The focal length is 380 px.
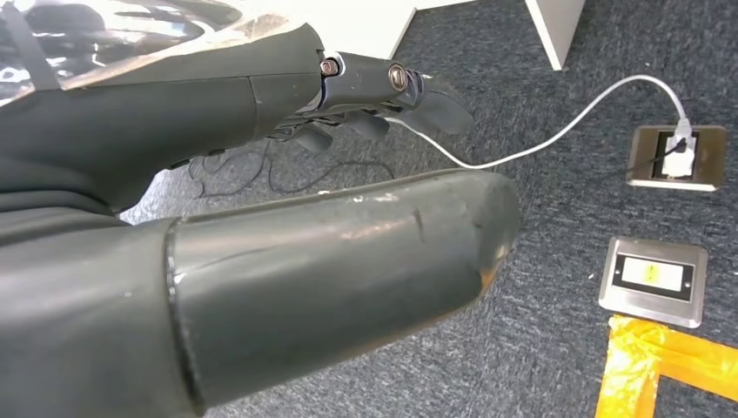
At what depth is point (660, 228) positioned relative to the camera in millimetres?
535

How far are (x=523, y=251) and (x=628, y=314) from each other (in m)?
0.165

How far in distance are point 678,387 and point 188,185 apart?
1.298 meters

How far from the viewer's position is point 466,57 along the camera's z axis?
892 millimetres

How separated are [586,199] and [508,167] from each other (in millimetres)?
146

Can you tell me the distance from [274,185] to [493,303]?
2.140ft

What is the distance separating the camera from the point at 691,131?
0.577 meters

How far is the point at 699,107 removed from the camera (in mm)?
592

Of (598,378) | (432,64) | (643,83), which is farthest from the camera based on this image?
(432,64)

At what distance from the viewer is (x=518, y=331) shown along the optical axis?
561mm

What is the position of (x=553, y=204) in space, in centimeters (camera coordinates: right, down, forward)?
(30.9, -0.3, 62.7)

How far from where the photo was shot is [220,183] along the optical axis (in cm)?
116.2

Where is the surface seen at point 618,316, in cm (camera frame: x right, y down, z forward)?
(34.0, 15.1, 50.8)

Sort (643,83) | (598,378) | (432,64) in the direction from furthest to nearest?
(432,64) > (643,83) > (598,378)

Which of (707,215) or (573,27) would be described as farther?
(573,27)

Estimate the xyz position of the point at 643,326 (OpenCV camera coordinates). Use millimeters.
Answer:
(362, 158, 491)

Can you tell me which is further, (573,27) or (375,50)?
(375,50)

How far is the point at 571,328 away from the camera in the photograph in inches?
20.88

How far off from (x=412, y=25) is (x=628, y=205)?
74.9 centimetres

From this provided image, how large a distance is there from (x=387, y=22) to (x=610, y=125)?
0.679 m

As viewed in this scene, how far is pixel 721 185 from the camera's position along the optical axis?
0.527m

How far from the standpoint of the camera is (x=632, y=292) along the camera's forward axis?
0.514 metres

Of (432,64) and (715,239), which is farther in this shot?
(432,64)
